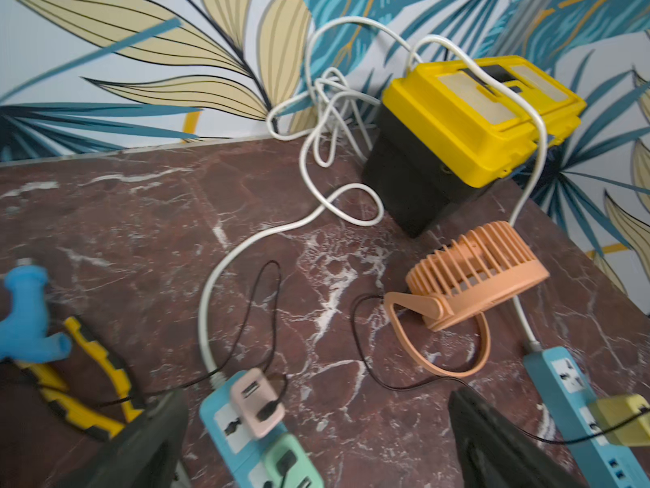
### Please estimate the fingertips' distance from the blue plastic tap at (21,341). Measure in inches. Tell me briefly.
About 10.5 inches straight-line.

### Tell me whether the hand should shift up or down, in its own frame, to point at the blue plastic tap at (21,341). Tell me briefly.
Move down.

